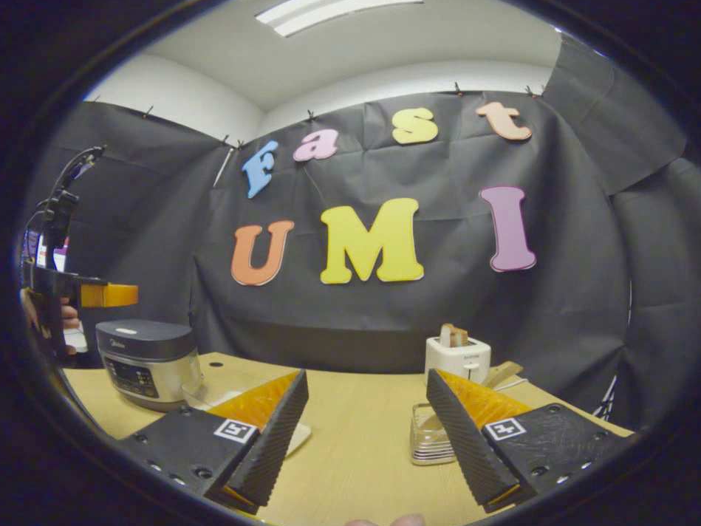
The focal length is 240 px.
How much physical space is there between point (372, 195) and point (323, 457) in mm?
876

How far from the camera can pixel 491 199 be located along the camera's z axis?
26.64 inches

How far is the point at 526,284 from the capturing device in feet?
1.95

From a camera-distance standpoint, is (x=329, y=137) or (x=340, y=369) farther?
(x=329, y=137)

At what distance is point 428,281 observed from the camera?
0.70 meters

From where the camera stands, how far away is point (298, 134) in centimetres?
117.2

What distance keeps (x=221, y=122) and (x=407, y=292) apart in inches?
86.89

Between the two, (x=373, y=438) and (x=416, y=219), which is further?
(x=416, y=219)

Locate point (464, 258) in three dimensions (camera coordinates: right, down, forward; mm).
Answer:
(339, -20, 672)

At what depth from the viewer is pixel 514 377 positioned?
0.52 m

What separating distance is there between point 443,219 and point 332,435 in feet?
2.40

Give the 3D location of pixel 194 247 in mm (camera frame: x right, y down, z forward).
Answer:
(-798, -108, 1062)

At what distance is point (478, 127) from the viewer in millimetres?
785

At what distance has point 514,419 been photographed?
0.187 ft

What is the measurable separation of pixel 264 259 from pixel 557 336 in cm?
111.9

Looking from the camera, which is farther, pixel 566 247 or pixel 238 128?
pixel 238 128

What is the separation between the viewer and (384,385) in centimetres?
62.1

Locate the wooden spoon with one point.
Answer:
(501, 374)
